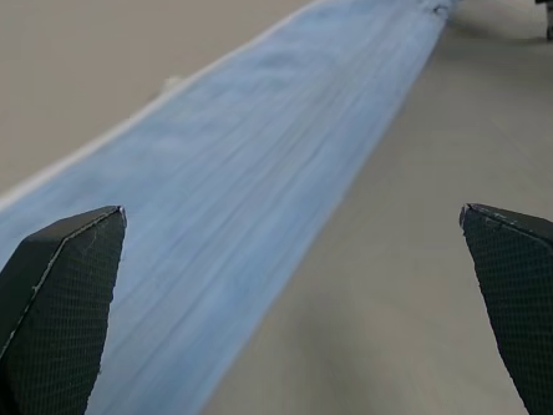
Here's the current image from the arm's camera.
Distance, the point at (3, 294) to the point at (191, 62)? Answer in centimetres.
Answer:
22.9 centimetres.
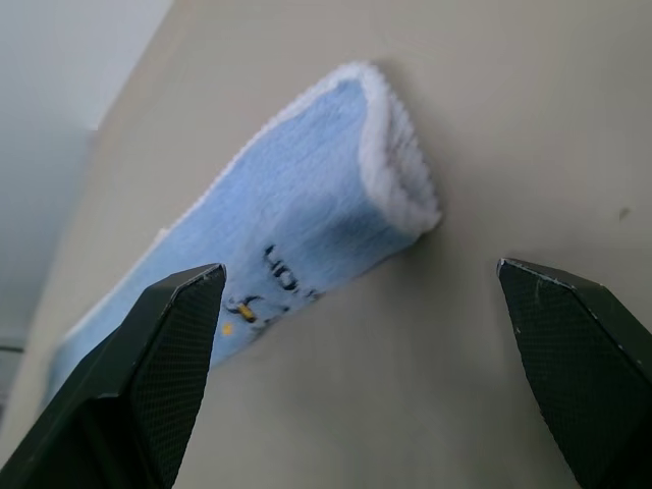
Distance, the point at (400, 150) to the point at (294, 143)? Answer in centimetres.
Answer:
4.8 centimetres.
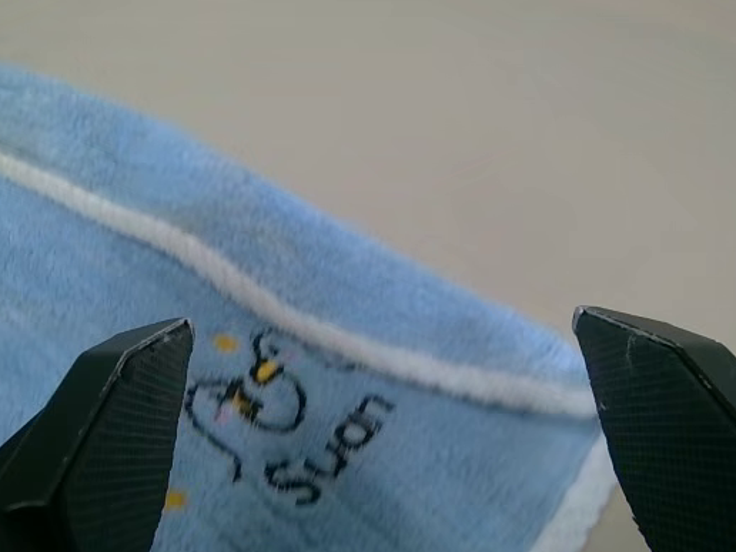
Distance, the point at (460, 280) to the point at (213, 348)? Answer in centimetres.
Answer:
7.2 centimetres.
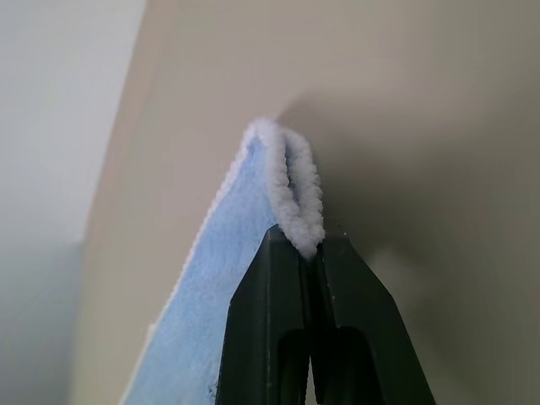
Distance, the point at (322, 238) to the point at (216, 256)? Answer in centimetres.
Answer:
7.0 centimetres.
